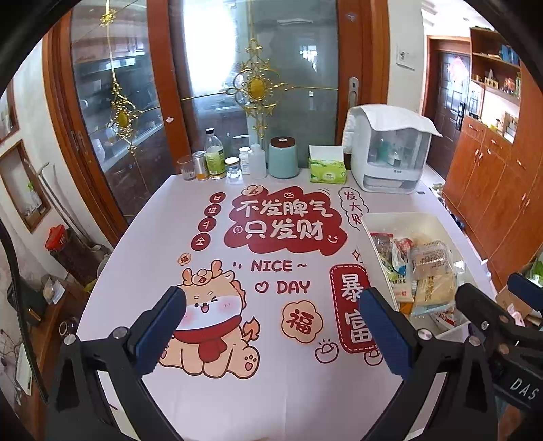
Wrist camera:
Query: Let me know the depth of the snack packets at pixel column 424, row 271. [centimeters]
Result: 34.6
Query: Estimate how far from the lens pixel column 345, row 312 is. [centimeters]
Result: 37.2
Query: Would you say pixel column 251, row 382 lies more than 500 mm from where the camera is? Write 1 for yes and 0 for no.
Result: 0
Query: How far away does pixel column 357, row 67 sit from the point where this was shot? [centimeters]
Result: 51.9
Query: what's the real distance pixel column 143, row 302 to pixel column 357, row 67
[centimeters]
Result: 96.3
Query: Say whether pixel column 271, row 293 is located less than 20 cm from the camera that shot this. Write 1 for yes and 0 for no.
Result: 0
